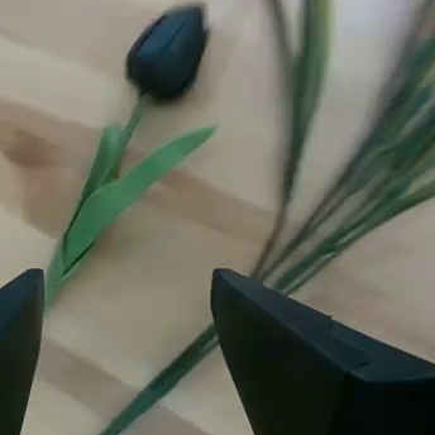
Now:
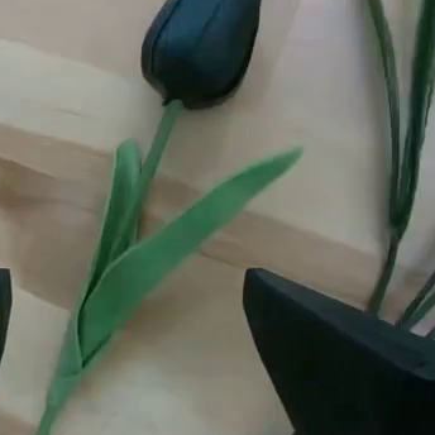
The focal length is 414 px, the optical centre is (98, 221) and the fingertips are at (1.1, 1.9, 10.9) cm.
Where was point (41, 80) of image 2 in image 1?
[54, 77]
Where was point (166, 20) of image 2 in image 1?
[142, 42]
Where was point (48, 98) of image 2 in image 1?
[59, 89]
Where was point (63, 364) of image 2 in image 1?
[51, 273]
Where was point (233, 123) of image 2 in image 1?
[185, 115]
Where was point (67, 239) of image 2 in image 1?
[62, 190]
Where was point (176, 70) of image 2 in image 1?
[145, 75]
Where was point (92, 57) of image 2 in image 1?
[92, 63]
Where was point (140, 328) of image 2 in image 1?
[107, 254]
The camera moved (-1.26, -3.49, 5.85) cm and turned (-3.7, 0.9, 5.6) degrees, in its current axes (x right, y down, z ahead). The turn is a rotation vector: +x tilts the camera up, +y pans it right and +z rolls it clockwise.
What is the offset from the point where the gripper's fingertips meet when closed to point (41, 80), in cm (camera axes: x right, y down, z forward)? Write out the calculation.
Match in image 1: (54, 77)
Lens distortion: small
Without the rotation = (54, 77) rotated by (3.7, -0.9, -5.6) degrees = (31, 52)
Shift in y = 52 − 80 = -28 px
Pixels from centre = 52 − 221 = -169 px
Depth = (focal length × move down − pixels from centre × move ahead) ÷ shift = (414 × (-3.49) − (-169) × 5.85) ÷ (-28) = (-1444.86 − (-988.65)) ÷ (-28) = -456.21 ÷ (-28) = 16.3 cm
Right of the camera = (x − centre x) × depth ÷ focal length = (41 − 98) × 16.3 ÷ 414 = -2.2 cm
Down from the camera = (y − centre y) × depth ÷ focal length = (80 − 221) × 16.3 ÷ 414 = -5.6 cm
Offset = (right, down, depth) − fingertips = (-2.2, -5.6, 16.3) − (1.1, 1.9, 10.9) = (-3.3, -7.5, 5.4) cm
Is that point where the fingertips would close? no
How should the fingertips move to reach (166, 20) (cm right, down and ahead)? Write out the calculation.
Match in image 1: (142, 42)
Lens distortion: small
Without the rotation = (142, 42) rotated by (3.7, -0.9, -5.6) degrees = (117, 6)
Shift in x = 117 − 166 = -49 px
Pixels from centre = 117 − 98 = 19 px
Depth = (focal length × move right − pixels from centre × move ahead) ÷ shift = (414 × (-1.26) − 19 × 5.85) ÷ (-49) = (-521.64 − 111.15) ÷ (-49) = -632.79 ÷ (-49) = 12.9 cm
Right of the camera = (x − centre x) × depth ÷ focal length = (166 − 98) × 12.9 ÷ 414 = 2.1 cm
Down from the camera = (y − centre y) × depth ÷ focal length = (20 − 221) × 12.9 ÷ 414 = -6.3 cm
Offset = (right, down, depth) − fingertips = (2.1, -6.3, 12.9) − (1.1, 1.9, 10.9) = (1.0, -8.2, 2.0) cm
Is that point where the fingertips would close? no
